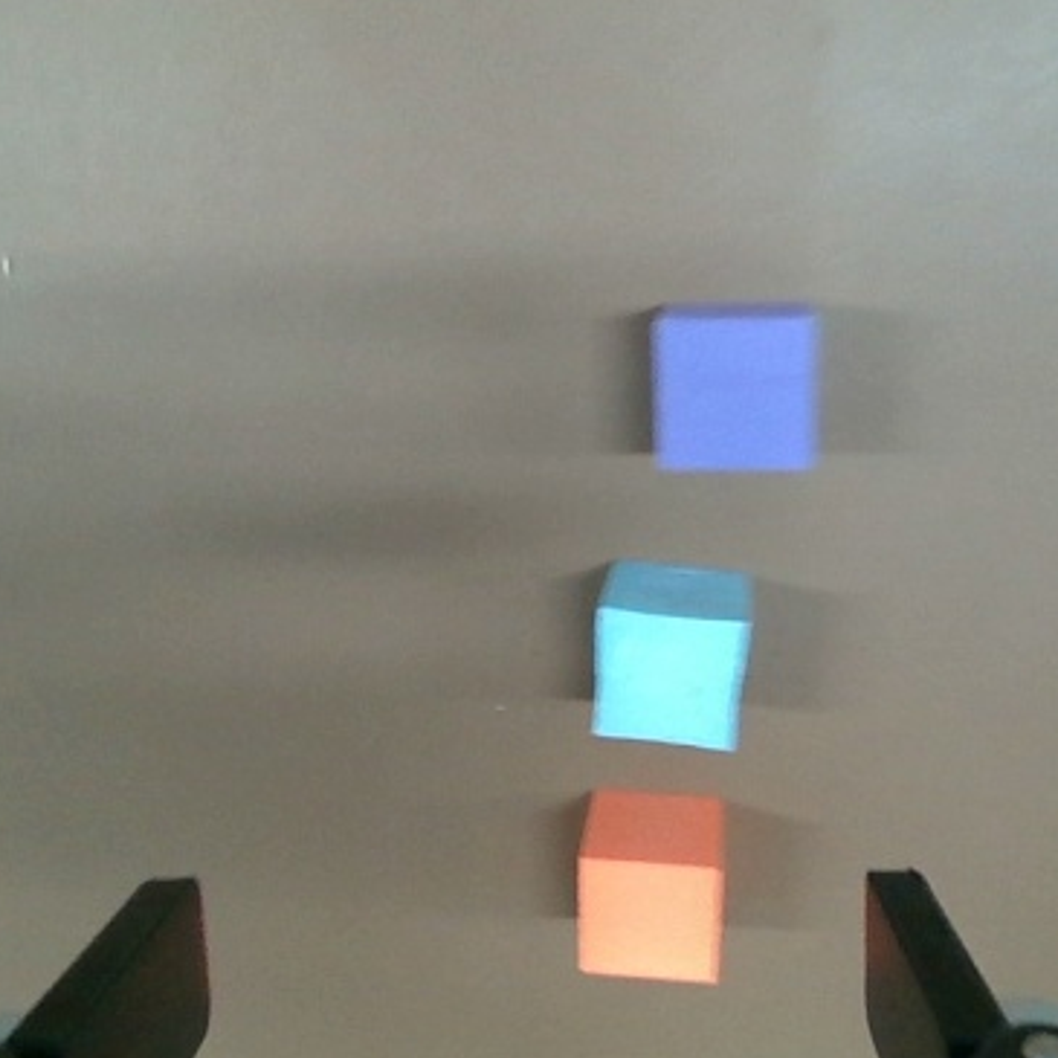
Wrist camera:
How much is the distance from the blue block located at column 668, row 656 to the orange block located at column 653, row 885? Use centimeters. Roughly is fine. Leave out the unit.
11
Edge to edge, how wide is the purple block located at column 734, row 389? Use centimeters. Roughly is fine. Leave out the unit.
6
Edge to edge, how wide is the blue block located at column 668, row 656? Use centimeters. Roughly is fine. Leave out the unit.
6
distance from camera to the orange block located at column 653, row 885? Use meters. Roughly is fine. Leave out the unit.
0.50
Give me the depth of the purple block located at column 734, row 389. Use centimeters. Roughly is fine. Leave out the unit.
43
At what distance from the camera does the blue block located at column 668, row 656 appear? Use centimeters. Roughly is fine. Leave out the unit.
47
